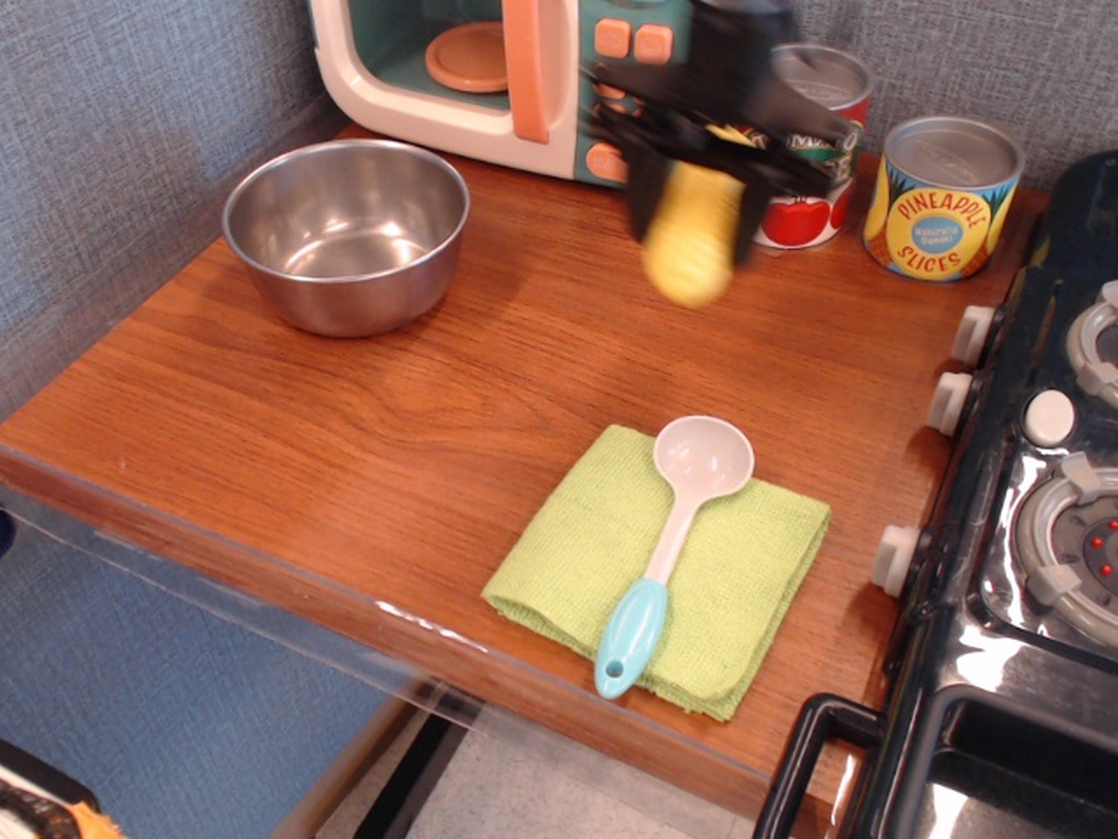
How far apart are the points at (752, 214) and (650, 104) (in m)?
0.057
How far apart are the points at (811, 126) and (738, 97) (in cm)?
2.9
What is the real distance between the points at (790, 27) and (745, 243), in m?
0.080
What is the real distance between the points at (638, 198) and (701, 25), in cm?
7.6
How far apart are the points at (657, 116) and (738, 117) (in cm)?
3.5
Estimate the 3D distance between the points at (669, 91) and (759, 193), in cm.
5.0
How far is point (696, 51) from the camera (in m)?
0.370
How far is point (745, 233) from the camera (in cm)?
40.9
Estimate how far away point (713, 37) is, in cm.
36.3
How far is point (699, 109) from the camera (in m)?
0.384
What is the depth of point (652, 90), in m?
0.392
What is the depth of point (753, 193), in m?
0.395
